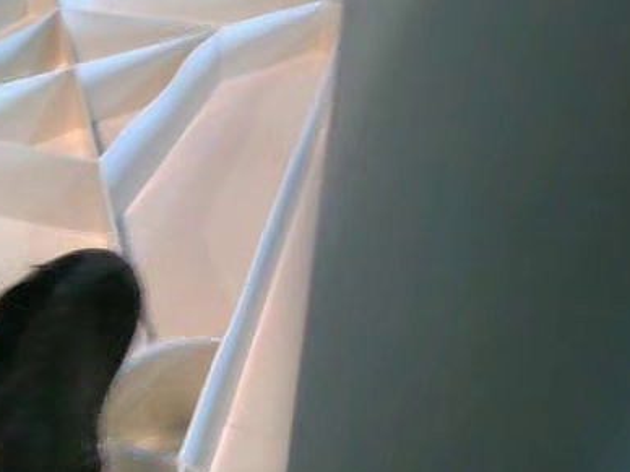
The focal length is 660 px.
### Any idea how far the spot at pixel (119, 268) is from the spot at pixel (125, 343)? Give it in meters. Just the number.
0.010

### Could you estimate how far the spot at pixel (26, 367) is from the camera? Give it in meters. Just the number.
0.067

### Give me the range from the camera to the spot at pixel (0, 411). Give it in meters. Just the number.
0.062

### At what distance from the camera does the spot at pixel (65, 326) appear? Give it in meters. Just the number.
0.075

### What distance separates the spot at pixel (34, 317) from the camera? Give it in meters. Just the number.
0.073

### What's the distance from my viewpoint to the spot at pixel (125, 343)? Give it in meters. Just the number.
0.086

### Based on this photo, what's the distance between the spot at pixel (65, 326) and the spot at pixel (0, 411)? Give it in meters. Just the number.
0.015

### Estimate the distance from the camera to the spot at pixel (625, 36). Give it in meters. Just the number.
0.080

